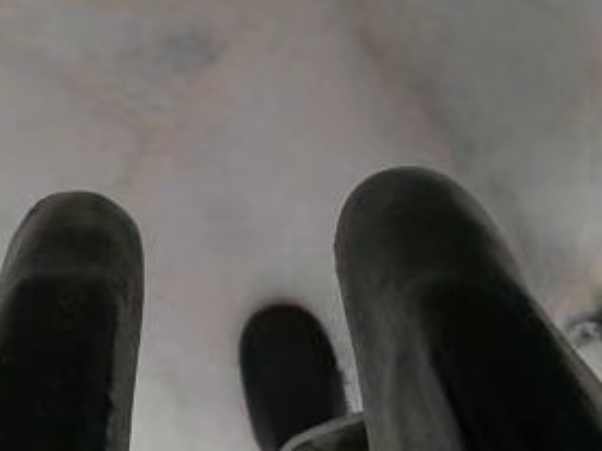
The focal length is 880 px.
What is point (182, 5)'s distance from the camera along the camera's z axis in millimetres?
638

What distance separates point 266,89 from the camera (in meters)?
0.64

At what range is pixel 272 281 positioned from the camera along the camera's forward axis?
64.8 cm

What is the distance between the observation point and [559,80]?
2.171 feet

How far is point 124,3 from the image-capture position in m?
0.63

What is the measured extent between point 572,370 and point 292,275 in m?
0.58

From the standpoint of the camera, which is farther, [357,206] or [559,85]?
[559,85]

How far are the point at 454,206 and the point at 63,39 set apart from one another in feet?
1.91

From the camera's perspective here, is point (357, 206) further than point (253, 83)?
No

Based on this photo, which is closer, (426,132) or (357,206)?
(357,206)

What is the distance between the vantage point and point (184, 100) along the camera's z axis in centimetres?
63.9

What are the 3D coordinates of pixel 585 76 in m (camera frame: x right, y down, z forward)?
(0.203, -0.108, 0.663)

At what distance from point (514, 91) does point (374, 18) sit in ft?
0.38

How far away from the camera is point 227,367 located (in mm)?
647

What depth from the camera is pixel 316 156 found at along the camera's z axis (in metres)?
0.65

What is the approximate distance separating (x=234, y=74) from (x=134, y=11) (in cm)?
8.7

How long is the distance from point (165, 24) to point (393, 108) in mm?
178

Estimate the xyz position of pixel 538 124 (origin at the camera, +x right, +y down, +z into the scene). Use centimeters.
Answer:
(16.9, -7.4, 66.1)

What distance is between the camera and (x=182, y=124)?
2.098ft

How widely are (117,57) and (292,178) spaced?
0.513 feet

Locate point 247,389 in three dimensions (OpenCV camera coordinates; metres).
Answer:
(-0.040, 0.118, 0.638)
